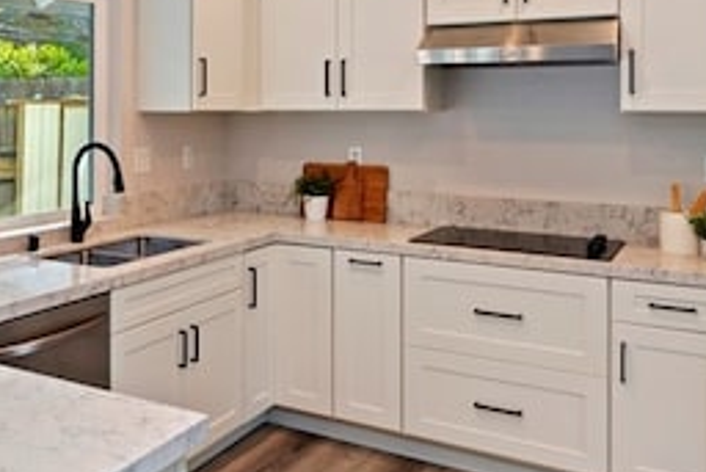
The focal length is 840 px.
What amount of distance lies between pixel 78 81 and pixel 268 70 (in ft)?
3.19

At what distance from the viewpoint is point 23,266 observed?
9.09 ft

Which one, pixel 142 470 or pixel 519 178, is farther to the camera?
pixel 519 178

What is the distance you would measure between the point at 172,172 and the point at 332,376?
1194 mm

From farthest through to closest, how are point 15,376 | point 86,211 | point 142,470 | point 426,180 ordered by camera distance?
point 426,180 → point 86,211 → point 15,376 → point 142,470

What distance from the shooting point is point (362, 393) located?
366cm

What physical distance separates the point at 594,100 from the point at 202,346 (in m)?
1.96

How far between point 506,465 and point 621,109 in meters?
1.44

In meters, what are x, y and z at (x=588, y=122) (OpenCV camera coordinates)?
(0.97, -0.50, 3.84)

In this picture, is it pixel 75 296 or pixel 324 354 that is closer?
pixel 75 296

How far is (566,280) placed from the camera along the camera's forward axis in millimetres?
3301

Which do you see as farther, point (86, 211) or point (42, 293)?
point (86, 211)

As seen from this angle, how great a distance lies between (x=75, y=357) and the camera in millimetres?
2577

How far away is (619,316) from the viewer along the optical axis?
10.7ft

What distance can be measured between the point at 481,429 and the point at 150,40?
6.85 ft

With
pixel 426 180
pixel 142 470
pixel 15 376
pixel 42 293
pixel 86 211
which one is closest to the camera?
pixel 142 470

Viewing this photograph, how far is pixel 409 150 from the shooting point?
4.13m

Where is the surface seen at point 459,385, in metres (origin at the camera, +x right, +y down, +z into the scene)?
(0.37, 0.55, 3.51)

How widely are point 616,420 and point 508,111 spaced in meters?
1.36

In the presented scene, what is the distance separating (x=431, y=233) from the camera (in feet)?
12.7

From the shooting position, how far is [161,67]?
3611mm

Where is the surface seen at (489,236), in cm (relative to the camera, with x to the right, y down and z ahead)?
(55, -2, 382)

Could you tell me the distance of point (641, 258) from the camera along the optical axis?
3433mm
